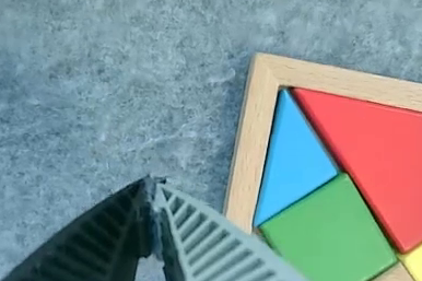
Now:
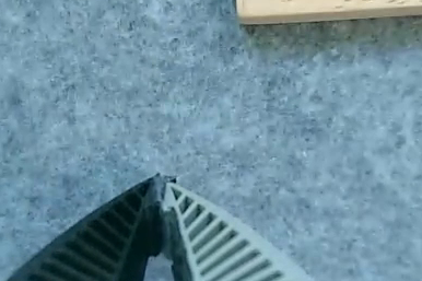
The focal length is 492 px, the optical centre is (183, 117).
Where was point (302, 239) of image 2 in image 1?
out of view
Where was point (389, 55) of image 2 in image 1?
out of view
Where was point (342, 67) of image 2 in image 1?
out of view
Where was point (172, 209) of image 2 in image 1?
on the gripper
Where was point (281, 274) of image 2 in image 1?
on the gripper
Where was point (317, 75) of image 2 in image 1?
out of view
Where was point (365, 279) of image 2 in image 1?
out of view
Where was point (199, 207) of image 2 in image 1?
on the gripper
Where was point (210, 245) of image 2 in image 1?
on the gripper
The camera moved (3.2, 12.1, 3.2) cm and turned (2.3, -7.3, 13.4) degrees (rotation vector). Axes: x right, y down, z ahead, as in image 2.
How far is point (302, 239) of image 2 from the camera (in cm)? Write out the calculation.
In image 1: out of view, so can't triangulate
Estimated depth: about 12.8 cm
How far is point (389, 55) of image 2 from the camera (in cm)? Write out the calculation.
In image 1: out of view, so can't triangulate
Estimated depth: about 12.9 cm
